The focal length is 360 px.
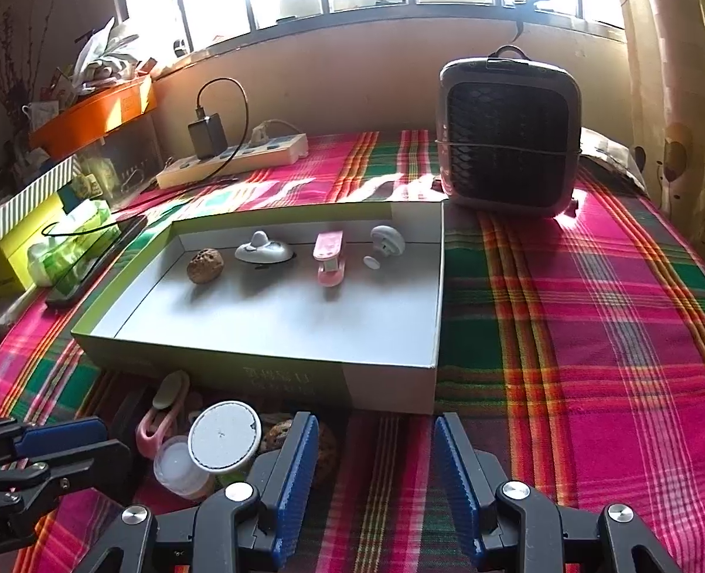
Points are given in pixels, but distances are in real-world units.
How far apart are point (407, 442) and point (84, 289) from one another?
364 mm

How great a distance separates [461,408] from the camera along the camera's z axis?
15.7 centimetres

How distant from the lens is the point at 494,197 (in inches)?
10.76

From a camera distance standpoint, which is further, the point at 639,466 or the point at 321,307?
the point at 321,307

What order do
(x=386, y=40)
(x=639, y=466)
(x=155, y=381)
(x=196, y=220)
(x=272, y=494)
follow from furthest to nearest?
(x=386, y=40) > (x=196, y=220) > (x=155, y=381) > (x=639, y=466) > (x=272, y=494)

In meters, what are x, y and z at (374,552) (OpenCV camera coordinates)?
(0.007, 0.102, 0.111)

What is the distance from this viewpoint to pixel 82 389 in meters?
0.20

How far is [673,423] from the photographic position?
0.391 ft

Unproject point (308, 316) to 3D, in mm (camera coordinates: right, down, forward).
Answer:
(-27, 18, 222)

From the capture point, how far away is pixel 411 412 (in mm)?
155

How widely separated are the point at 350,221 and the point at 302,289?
0.207 ft

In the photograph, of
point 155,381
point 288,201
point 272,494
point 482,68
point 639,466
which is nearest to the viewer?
point 272,494

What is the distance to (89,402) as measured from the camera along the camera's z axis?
19.4cm

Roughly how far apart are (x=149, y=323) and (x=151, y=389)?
0.10 metres

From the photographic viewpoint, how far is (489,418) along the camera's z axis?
15.0 centimetres

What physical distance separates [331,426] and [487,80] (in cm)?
25.5

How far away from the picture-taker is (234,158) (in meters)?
0.48

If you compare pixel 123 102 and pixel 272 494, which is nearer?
pixel 272 494

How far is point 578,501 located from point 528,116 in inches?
9.79

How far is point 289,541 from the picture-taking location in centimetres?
6.7

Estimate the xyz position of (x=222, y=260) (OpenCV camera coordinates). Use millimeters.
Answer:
(-101, -22, 269)

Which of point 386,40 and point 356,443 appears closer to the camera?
point 356,443

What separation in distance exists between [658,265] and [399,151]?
342 mm
